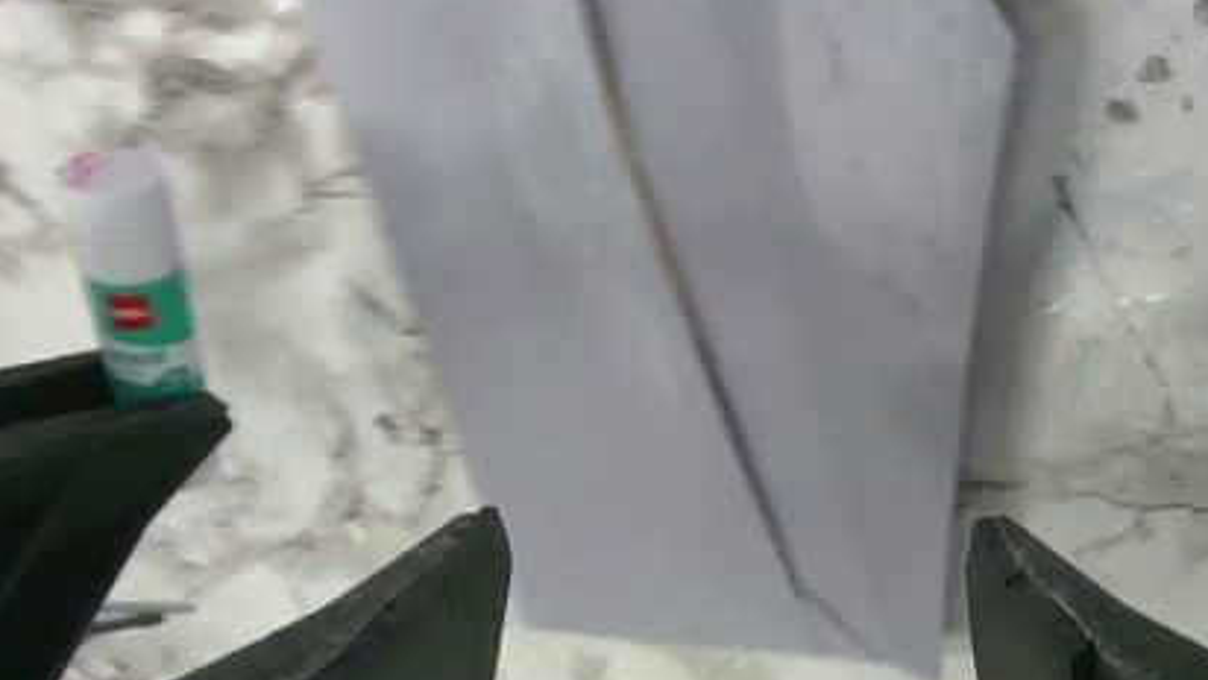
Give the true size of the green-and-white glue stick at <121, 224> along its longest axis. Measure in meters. About 0.054 meters.
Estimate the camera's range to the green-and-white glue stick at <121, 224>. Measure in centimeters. About 22.6 centimeters.
